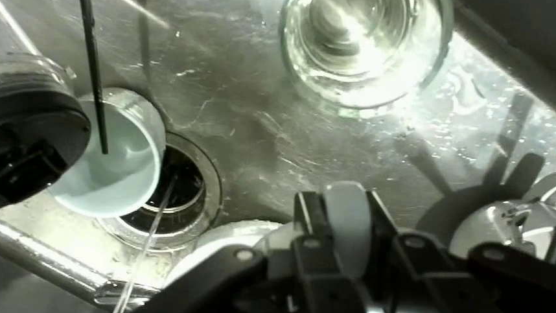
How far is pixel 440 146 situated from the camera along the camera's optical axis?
40.1cm

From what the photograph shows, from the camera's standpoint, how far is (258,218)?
424 millimetres

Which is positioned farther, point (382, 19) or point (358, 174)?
point (358, 174)

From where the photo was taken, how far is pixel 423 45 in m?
0.28

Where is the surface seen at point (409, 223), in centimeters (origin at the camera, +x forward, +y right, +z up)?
(42.7, 11.6, -6.0)

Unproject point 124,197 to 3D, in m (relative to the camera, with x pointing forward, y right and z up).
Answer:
(0.346, -0.114, -0.031)

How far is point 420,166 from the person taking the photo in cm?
40.8

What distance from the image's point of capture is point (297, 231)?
5.87 inches

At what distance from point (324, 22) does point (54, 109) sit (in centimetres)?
19.8

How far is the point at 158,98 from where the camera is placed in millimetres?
382

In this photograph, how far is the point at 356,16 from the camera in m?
0.35

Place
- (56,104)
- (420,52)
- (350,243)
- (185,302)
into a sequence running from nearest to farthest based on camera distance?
(185,302)
(350,243)
(56,104)
(420,52)

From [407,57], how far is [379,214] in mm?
163

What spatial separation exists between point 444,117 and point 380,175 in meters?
0.07

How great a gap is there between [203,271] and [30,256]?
0.37 m

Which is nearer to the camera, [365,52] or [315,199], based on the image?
[315,199]

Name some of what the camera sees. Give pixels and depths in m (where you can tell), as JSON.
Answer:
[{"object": "dark stick", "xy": [91, 44], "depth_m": 0.291}, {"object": "drain", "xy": [182, 180], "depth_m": 0.411}, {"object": "small pale vessel", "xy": [134, 180], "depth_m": 0.354}, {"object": "clear glass", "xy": [354, 31]}]

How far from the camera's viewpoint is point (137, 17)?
1.179 feet
